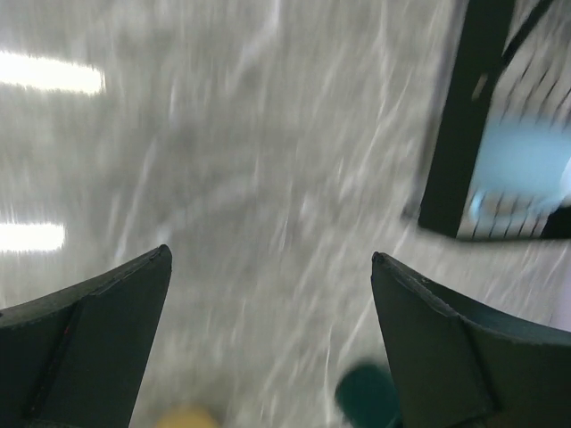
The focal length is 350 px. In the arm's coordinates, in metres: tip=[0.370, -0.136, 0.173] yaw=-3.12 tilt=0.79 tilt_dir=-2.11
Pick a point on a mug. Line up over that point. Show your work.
Mug: at (524, 155)
Spot straight below the gripper: (186, 197)
Gap right in the image ~ 0.290 m
Gap up in the image ~ 0.036 m
Image right, in the arm's axes = (cos(yaw), sin(yaw)) = (cos(-3.12), sin(-3.12)) = (-1.000, -0.022)
Image up, in the arm's axes = (-sin(yaw), cos(yaw)) = (0.022, -1.000)
Move = gap right * image right + gap up * image up = 0.290 * (-1.000, -0.022) + 0.036 * (0.022, -1.000) = (-0.289, -0.042) m
New position = tip + move = (0.370, -0.136) + (-0.289, -0.042) = (0.081, -0.178) m
Length of the move = sqrt((-0.289)**2 + (-0.042)**2) = 0.292 m
Already lined up (within 0.02 m)? 0.292 >= 0.02, so no
